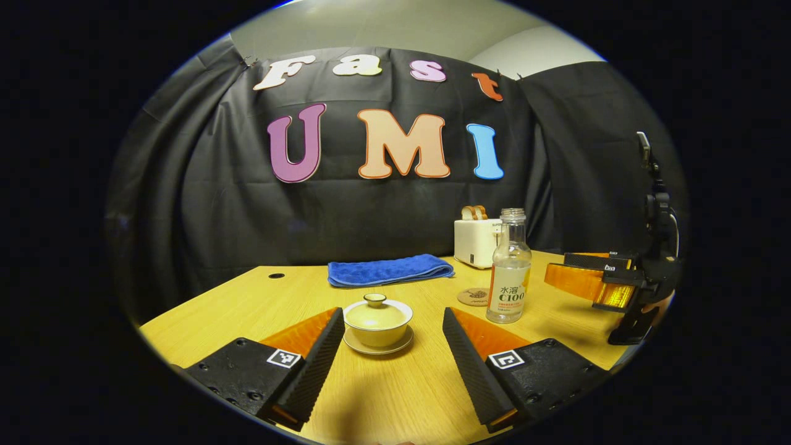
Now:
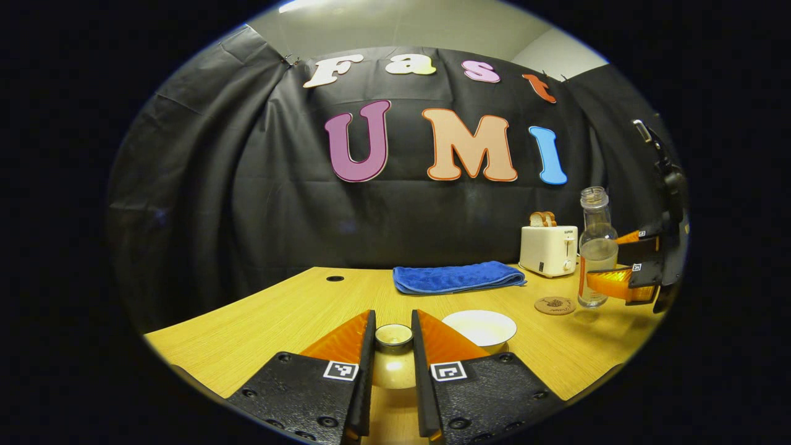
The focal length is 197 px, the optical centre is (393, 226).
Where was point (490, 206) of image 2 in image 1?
[422, 202]
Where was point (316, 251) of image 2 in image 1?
[260, 250]
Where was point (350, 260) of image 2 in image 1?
[291, 258]
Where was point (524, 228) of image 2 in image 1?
[456, 222]
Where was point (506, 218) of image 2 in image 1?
[439, 212]
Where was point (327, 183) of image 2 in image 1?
[268, 184]
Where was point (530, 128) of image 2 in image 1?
[468, 126]
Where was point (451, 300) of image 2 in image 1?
[378, 292]
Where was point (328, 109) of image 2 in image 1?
[272, 112]
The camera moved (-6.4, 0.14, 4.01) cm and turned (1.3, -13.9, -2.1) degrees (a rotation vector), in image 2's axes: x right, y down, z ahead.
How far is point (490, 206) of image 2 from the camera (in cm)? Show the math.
In image 1: (422, 202)
Lens distortion: too large to triangulate
Depth: about 61.7 cm
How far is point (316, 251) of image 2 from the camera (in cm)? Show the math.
In image 1: (260, 250)
Lens distortion: too large to triangulate
Depth: about 69.9 cm
